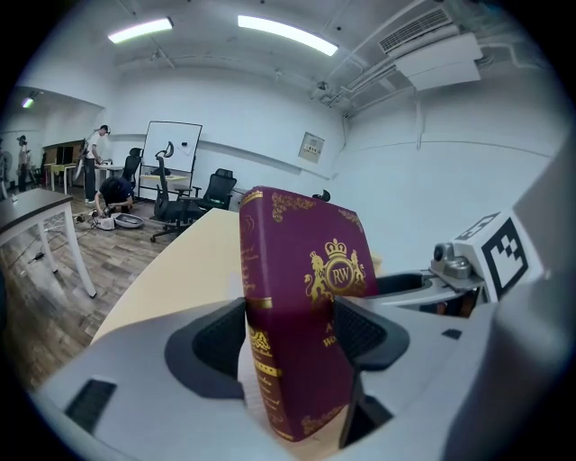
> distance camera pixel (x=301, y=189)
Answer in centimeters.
Looks like 283 cm.
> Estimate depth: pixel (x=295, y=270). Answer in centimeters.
I'd say 11 cm.
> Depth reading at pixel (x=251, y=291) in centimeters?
Close to 10 cm.
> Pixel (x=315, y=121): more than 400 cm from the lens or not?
no
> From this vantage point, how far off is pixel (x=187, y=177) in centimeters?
About 201 cm.
